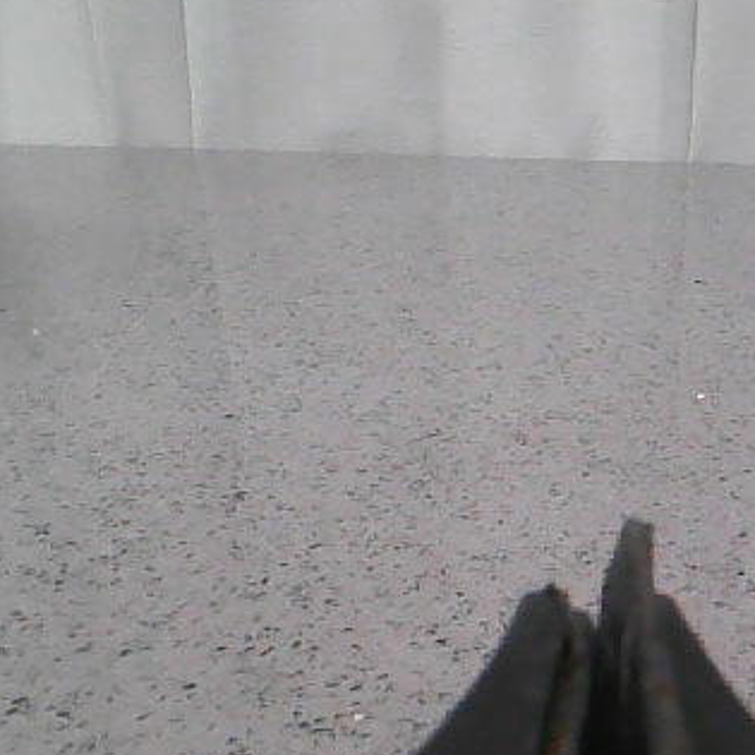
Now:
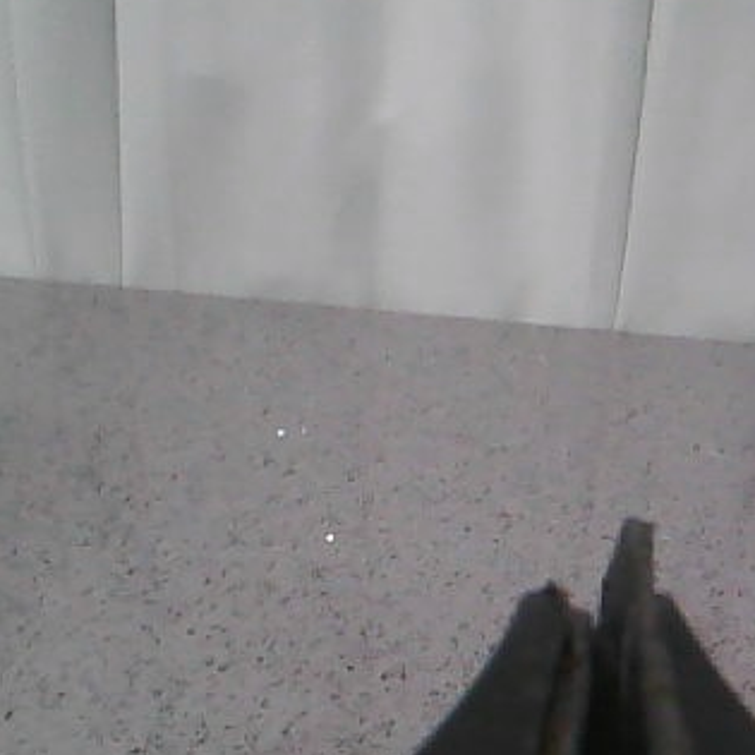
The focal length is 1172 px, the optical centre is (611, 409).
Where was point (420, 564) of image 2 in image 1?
[508, 304]
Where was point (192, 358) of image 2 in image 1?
[266, 189]
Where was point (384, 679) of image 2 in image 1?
[480, 372]
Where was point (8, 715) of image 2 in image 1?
[99, 400]
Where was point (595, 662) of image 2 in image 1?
on the gripper
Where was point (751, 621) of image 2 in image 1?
out of view
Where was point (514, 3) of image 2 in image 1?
out of view
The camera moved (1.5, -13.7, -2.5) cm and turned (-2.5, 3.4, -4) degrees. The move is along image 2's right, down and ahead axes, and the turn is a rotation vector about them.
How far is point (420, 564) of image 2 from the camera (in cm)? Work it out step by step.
Same point in image 1: (508, 304)
Lens distortion: small
With the camera's turn undone = (508, 304) rotated by (2.5, -3.4, 4) degrees = (446, 242)
Shift in y = 242 − 564 = -322 px
Pixels from centre = 242 − 409 = -167 px
Depth = (focal length × move down − pixels from centre × move ahead) ÷ shift = (1172 × (-13.7) − (-167) × (-2.5)) ÷ (-322) = (-16056.4 − 417.5) ÷ (-322) = -16473.9 ÷ (-322) = 51.2 cm
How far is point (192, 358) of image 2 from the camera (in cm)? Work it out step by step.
Same point in image 1: (266, 189)
Lens distortion: small
With the camera's turn undone = (266, 189) rotated by (2.5, -3.4, 4) degrees = (204, 104)
Shift in y = 104 − 358 = -254 px
Pixels from centre = 104 − 409 = -305 px
Depth = (focal length × move down − pixels from centre × move ahead) ÷ shift = (1172 × (-13.7) − (-305) × (-2.5)) ÷ (-254) = (-16056.4 − 762.5) ÷ (-254) = -16818.9 ÷ (-254) = 66.2 cm
